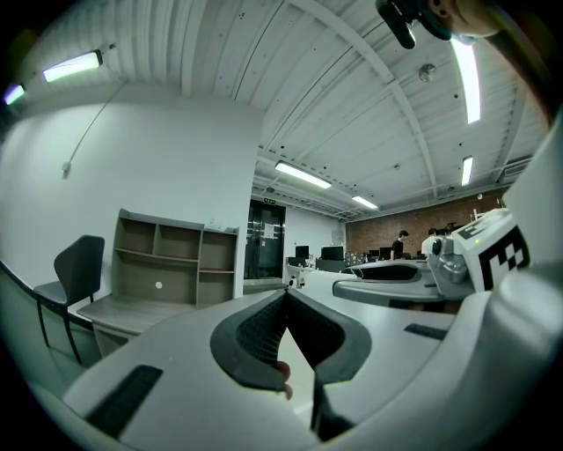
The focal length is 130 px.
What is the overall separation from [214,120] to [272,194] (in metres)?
2.732

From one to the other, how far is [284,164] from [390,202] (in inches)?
155.86

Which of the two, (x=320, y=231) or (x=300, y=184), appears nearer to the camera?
(x=300, y=184)

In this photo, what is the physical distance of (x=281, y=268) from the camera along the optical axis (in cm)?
397.8

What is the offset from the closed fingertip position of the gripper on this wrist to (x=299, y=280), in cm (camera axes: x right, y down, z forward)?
(52.3, 168.4, 375.2)

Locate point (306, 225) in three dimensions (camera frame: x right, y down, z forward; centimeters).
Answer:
(84.3, 4.1, 453.2)

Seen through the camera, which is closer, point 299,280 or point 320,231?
point 299,280

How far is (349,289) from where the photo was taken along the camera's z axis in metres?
0.112

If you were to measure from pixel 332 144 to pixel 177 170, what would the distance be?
2143 millimetres

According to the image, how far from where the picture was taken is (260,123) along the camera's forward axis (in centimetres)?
134.2

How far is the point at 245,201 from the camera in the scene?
1124 mm

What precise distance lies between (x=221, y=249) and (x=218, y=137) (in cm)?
103.8

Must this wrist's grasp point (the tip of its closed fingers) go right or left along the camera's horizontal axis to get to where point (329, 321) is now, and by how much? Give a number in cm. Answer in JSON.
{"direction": "right", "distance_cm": 1.7}

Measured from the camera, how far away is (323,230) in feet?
15.812

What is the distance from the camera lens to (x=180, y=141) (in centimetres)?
89.2

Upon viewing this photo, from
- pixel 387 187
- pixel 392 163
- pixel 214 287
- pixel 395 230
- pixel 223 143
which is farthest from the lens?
pixel 395 230

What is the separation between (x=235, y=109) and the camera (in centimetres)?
120.2

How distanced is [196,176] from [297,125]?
1520 mm

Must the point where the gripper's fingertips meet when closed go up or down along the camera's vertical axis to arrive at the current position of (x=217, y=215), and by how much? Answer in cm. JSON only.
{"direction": "up", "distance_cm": 12.1}

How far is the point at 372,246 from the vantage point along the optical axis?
4.265m

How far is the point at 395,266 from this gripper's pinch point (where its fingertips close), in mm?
144

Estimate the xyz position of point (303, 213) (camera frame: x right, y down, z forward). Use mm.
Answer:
(725, -357, 4556)

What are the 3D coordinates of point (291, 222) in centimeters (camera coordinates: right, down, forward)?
(30.8, -4.8, 430.4)

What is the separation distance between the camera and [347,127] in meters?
1.521

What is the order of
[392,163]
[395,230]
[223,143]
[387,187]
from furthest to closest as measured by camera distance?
[395,230]
[387,187]
[392,163]
[223,143]

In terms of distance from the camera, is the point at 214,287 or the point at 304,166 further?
the point at 304,166

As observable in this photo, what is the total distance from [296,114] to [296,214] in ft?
10.512
